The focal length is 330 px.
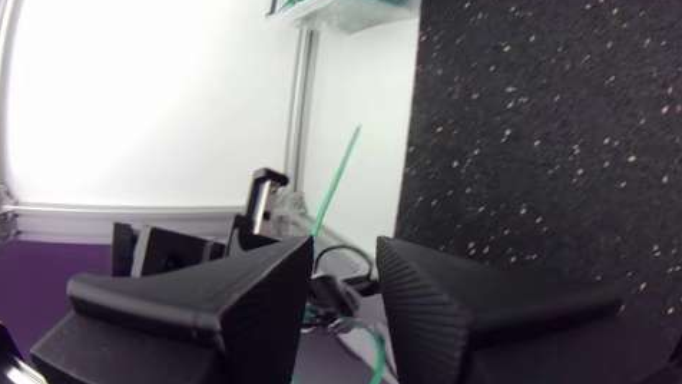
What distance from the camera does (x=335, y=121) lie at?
656 millimetres

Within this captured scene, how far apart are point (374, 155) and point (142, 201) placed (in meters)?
0.516

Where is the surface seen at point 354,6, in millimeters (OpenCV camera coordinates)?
(19, -271, 422)

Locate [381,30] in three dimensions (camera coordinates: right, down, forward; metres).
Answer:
(0.072, -0.284, 0.523)

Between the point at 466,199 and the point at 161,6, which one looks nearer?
the point at 466,199

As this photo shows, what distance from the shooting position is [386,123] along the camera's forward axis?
527mm

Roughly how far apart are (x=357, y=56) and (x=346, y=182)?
24.6cm

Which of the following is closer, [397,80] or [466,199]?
[466,199]

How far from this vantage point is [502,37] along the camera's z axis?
0.320 meters

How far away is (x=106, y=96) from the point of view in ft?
1.758

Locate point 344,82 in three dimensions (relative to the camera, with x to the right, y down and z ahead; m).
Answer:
(0.007, -0.218, 0.626)

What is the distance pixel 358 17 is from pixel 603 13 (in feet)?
1.255

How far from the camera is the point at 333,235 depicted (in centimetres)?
65.5

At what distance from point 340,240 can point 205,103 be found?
0.416 metres

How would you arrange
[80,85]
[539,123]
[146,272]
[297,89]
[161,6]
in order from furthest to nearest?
[297,89], [161,6], [80,85], [539,123], [146,272]

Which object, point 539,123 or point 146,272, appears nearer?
point 146,272

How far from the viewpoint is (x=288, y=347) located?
0.267 ft

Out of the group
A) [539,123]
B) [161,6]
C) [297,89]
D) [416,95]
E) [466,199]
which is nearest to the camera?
[539,123]

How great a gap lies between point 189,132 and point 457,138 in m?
0.556

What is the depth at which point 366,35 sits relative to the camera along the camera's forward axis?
1.840ft

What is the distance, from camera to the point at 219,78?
663 millimetres

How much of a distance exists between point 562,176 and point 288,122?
2.071 ft

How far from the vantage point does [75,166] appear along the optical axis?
0.530 m
